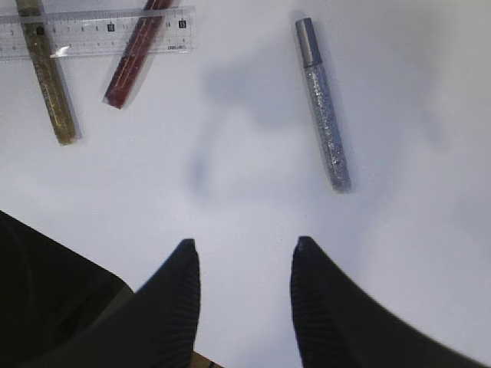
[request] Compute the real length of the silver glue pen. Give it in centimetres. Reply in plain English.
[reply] The actual length of the silver glue pen is close to 13 centimetres.
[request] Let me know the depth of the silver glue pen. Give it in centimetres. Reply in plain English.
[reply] By my estimate, the silver glue pen is 27 centimetres from the camera.
